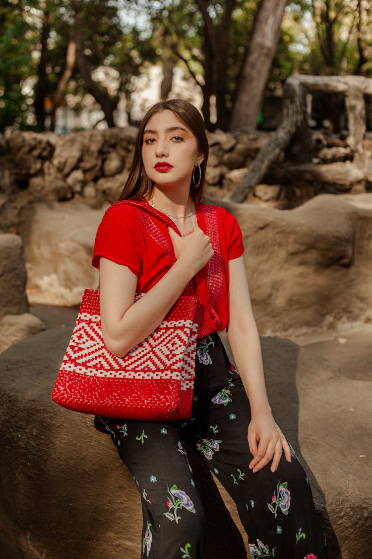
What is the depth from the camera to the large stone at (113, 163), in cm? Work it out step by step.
Opposite edges: (112, 152), (112, 176)
Real span across the view ≈ 29.3 cm
Span in pixels = 176 − 152 = 24 px
Focal length ≈ 600 px
Distance from the camera = focal length × real span ÷ span in pixels = 600 × 29.3 ÷ 24 = 732.5 cm
